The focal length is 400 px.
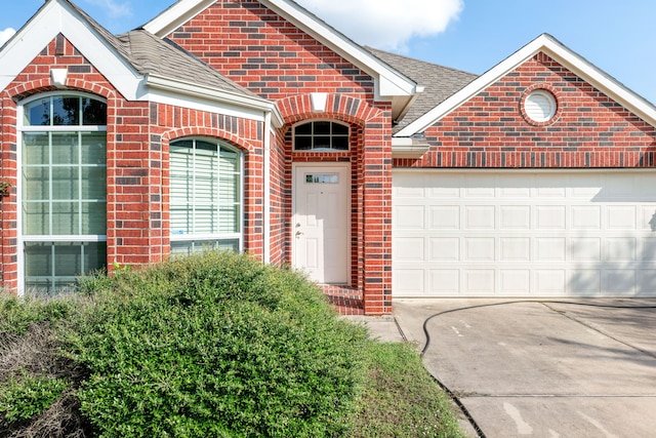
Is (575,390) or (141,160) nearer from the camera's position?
(575,390)

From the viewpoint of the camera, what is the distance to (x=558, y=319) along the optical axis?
618cm

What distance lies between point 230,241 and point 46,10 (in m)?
3.36

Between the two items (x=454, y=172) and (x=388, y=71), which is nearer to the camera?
(x=388, y=71)

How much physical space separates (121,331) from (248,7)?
5.26 meters

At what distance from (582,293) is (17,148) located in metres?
9.26

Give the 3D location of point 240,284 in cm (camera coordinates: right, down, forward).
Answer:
(-71, 53, 324)

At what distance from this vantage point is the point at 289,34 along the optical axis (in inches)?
241

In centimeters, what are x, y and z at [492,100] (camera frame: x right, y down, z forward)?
(302, -218, 732)

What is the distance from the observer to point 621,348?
493 centimetres

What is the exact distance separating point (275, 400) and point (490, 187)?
6.39 m

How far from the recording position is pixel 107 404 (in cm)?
242

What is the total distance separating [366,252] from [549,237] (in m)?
3.95

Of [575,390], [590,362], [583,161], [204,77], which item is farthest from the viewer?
[583,161]

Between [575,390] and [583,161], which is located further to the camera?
[583,161]

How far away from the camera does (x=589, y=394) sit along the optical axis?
3.69 meters

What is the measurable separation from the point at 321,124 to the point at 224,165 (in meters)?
2.71

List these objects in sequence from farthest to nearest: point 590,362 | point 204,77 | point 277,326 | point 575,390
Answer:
point 204,77 > point 590,362 > point 575,390 > point 277,326

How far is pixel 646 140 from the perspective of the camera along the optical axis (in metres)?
7.38

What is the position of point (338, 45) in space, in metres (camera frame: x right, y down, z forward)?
(0.16, -2.59, 5.96)

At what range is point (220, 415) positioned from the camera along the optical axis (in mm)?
2473

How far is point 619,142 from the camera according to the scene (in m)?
7.38

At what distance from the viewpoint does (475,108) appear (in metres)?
7.32
